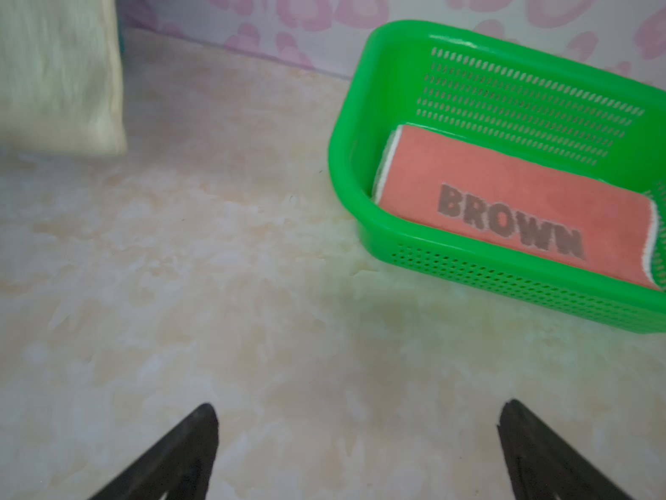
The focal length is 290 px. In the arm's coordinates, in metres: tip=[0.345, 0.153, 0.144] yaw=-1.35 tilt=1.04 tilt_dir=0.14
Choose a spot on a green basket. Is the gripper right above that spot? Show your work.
Green basket: pixel (508, 98)
Spot straight below the gripper: (332, 434)
Offset right in the picture ≈ 0.190 m
Offset up in the picture ≈ 0.312 m
Picture right, in the arm's axes = (cos(yaw), sin(yaw)) = (cos(-1.35), sin(-1.35)) = (0.219, -0.976)
Picture up, in the arm's axes = (-sin(yaw), cos(yaw)) = (0.976, 0.219)
Move = offset right * picture right + offset up * picture up = 0.190 * (0.219, -0.976) + 0.312 * (0.976, 0.219) = (0.346, -0.117) m
Goal = tip + move = (0.345, 0.153) + (0.346, -0.117) = (0.691, 0.036) m
Length of the move = sqrt(0.346^2 + (-0.117)^2) = 0.365 m
Lined up (within 0.02 m)? 0.365 >= 0.02, so no
